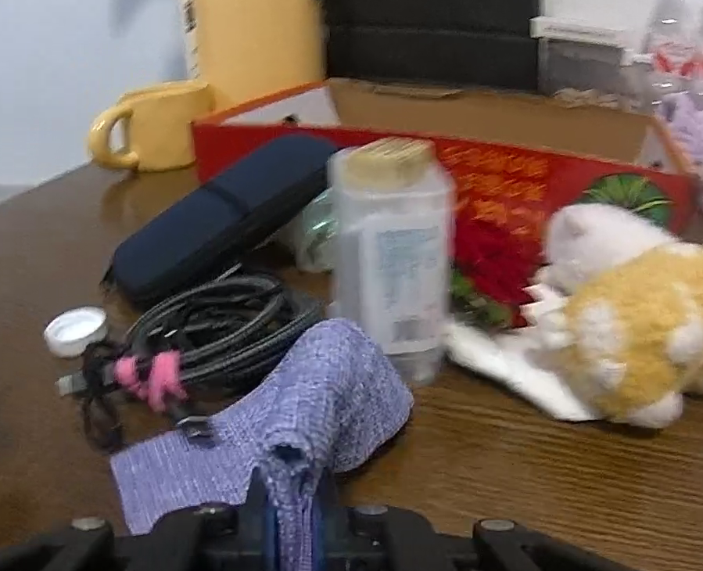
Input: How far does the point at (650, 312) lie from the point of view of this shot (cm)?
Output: It's roughly 18.2cm from the lens.
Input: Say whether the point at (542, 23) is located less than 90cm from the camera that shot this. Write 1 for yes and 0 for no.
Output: 1
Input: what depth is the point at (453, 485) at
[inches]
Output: Close to 7.3in.
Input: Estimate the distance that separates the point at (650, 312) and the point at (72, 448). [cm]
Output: approx 21.6cm
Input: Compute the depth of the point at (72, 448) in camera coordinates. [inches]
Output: The camera is 7.7in from the point at (72, 448).
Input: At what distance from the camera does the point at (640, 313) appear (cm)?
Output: Around 18.3cm.
